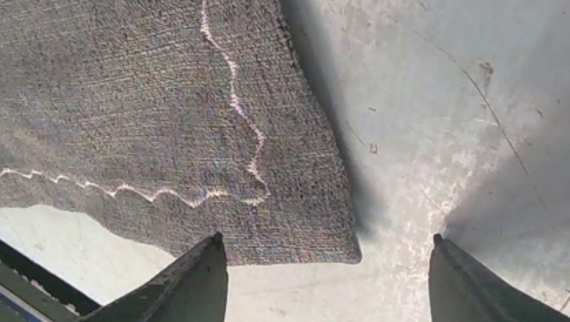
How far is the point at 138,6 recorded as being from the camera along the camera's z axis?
14.8 centimetres

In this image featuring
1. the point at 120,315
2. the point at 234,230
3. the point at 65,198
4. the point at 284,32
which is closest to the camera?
the point at 120,315

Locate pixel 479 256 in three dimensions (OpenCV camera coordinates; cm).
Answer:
(4.7, 2.3, 14.1)

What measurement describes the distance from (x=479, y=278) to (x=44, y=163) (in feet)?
0.565

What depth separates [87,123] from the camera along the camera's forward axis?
7.47 inches

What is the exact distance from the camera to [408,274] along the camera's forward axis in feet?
0.525

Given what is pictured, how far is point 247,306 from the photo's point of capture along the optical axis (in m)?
0.226

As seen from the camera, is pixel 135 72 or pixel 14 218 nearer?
pixel 135 72

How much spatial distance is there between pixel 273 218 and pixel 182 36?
0.055 meters

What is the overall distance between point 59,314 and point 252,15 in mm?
305

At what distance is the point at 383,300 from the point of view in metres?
0.175

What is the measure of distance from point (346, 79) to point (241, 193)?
2.05 inches

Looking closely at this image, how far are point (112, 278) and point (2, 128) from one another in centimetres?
9.5

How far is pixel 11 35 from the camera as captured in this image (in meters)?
0.188

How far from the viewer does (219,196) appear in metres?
0.174

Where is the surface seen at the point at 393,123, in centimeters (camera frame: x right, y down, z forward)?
(2.4, -0.8, 13.1)

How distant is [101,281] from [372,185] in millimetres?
198

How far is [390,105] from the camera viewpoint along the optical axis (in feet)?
0.423

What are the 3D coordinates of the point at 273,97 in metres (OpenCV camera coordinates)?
(-0.002, -0.015, 0.142)

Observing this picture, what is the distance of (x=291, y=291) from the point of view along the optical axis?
0.201 m

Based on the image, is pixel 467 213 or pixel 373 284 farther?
pixel 373 284

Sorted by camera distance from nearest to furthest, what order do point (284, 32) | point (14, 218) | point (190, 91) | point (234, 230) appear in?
point (284, 32) < point (190, 91) < point (234, 230) < point (14, 218)
